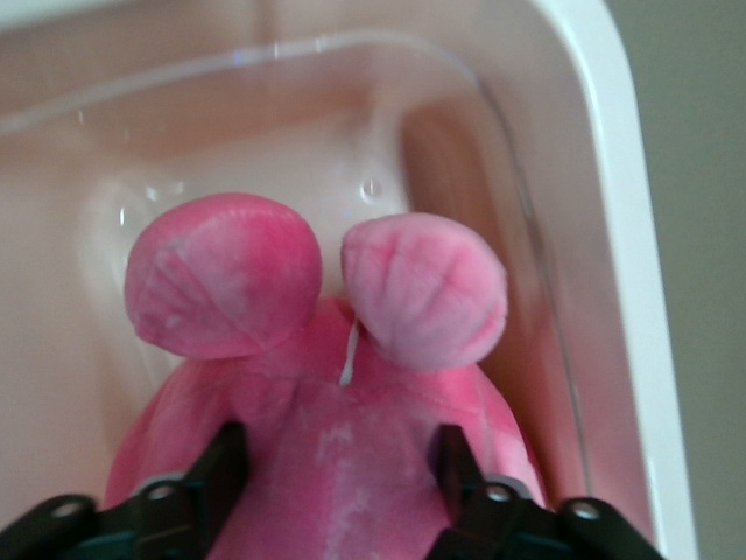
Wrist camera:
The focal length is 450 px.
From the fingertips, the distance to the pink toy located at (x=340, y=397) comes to 0.022 metres.
